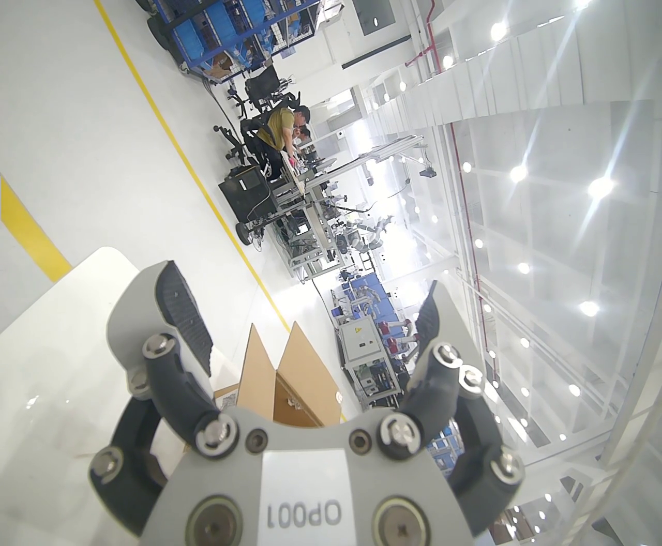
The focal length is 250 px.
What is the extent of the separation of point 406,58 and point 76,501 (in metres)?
9.57

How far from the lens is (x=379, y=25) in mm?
6409

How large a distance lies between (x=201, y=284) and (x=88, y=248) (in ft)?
2.36

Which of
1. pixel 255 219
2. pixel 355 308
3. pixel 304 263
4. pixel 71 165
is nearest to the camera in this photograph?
pixel 71 165

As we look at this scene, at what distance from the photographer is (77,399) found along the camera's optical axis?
272mm

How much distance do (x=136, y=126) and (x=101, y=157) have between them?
20.68 inches

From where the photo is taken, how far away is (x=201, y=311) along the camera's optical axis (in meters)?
1.55

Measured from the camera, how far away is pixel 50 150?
3.065 ft

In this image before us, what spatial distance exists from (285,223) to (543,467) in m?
8.27

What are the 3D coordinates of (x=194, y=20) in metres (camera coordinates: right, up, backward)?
(-1.299, 2.685, -2.460)

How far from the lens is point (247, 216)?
2.67 m

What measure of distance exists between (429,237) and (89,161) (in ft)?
26.12

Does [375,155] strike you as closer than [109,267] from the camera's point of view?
No

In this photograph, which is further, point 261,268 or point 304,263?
point 304,263

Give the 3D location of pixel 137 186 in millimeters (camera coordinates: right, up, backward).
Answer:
(-1023, 473, -1396)

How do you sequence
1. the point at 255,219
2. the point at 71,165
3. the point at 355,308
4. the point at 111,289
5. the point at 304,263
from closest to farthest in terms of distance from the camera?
the point at 111,289 → the point at 71,165 → the point at 255,219 → the point at 304,263 → the point at 355,308

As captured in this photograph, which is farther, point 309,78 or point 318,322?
point 309,78

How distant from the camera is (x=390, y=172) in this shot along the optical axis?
19.901 feet

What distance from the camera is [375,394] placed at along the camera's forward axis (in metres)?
4.90

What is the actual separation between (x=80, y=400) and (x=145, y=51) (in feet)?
9.76

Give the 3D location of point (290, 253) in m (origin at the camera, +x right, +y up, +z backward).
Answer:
(-0.417, 0.281, -4.435)

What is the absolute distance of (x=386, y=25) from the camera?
6.45m

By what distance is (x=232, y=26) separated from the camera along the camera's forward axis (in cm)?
248.5
